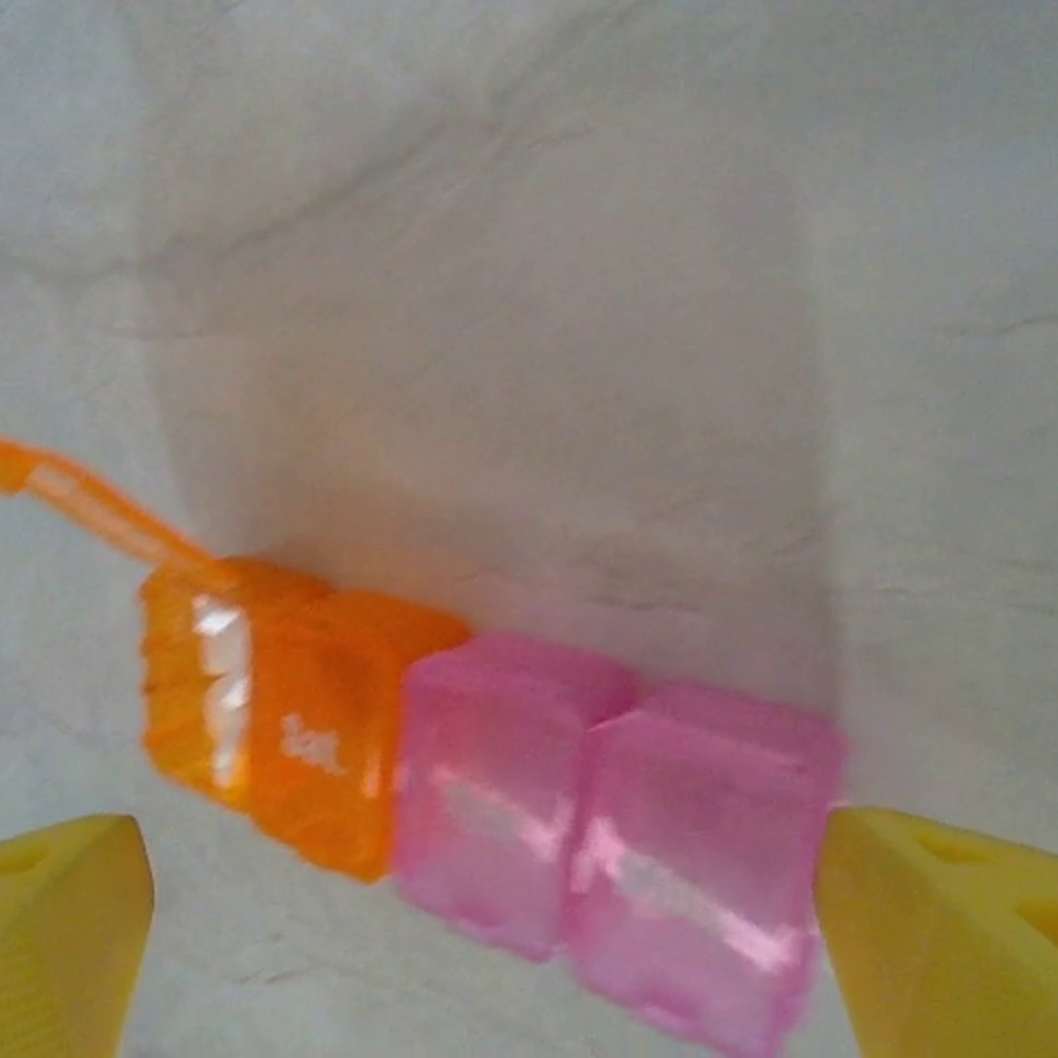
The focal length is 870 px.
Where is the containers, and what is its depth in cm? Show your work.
Position in the image: (474, 772)
Opposite edges: (447, 917), (536, 643)
Apparent span = √((536 − 447)² + (917 − 643)²) = 288 px
Actual span ≈ 4.0 cm
Depth = focal length × actual span / apparent span = 870 × 4.0 / 288 = 12.1 cm
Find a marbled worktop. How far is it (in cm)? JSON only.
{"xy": [651, 265], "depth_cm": 11.7}
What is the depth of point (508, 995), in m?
0.149
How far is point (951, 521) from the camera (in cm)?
10.2
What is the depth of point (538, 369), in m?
0.128
